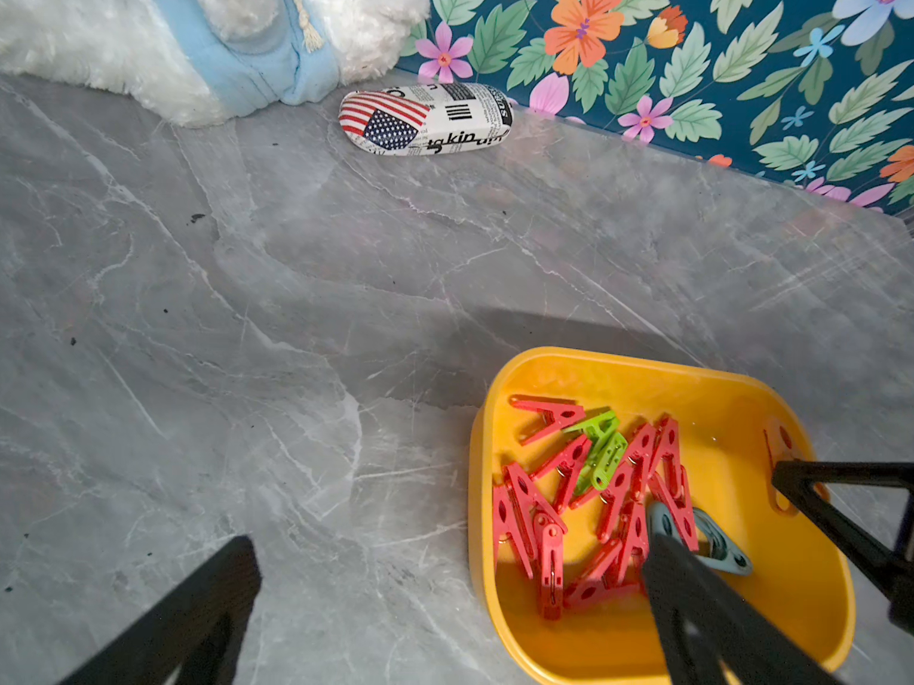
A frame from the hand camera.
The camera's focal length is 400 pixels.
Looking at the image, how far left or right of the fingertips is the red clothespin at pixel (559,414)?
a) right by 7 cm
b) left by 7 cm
a
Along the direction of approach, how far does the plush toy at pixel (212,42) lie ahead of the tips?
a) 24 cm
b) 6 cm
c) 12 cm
a
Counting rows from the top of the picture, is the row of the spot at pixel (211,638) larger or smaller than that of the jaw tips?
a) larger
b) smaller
a
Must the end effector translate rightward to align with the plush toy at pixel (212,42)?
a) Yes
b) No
b
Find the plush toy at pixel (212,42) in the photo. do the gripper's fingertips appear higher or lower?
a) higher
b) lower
b
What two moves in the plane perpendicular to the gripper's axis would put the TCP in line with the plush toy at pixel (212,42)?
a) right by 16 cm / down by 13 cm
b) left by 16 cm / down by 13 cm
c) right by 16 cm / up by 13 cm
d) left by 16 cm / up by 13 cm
d
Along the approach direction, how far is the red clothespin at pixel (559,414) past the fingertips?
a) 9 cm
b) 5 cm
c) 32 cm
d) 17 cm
d
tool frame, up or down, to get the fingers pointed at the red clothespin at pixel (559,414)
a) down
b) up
a
